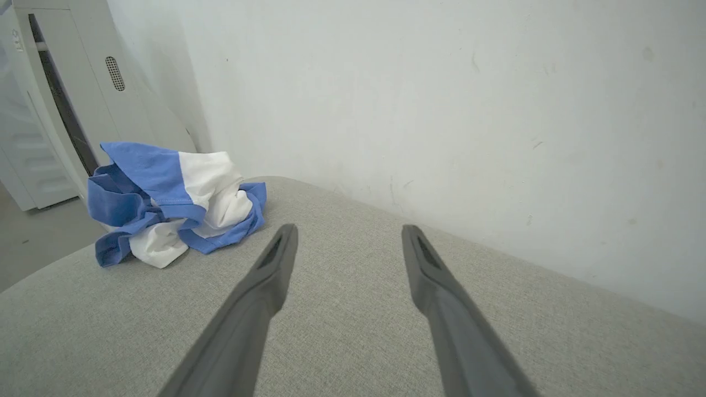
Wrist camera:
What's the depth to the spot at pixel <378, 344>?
roughly 234 mm
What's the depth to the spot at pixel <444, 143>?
roughly 487 mm
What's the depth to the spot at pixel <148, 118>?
roughly 830 mm
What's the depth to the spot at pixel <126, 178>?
roughly 344 mm
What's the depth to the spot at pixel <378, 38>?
roughly 479 mm
